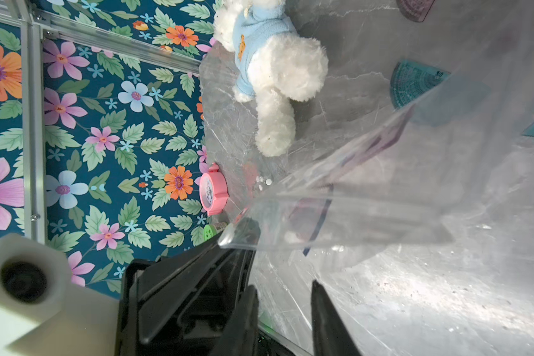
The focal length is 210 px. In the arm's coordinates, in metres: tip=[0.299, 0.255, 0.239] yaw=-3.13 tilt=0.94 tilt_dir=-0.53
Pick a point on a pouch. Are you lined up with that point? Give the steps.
Pouch: pixel (392, 193)
Where the gripper would land if it went straight down: (433, 219)
Gap right in the picture ≈ -0.045 m
Gap up in the picture ≈ 0.024 m
Picture right, in the arm's axes = (cos(yaw), sin(yaw)) = (cos(-3.13), sin(-3.13)) = (-1.000, -0.012)
Picture up, in the arm's axes = (-sin(yaw), cos(yaw)) = (0.012, -1.000)
Move = gap right × picture right + gap up × picture up = -0.045 × (-1.000, -0.012) + 0.024 × (0.012, -1.000) = (0.045, -0.023) m
New position = tip + move = (0.299, 0.255) + (0.045, -0.023) = (0.344, 0.232) m
Length of the move = √(0.045² + (-0.023)²) = 0.051 m
Lined up (within 0.02 m)? 0.051 ≥ 0.02, so no
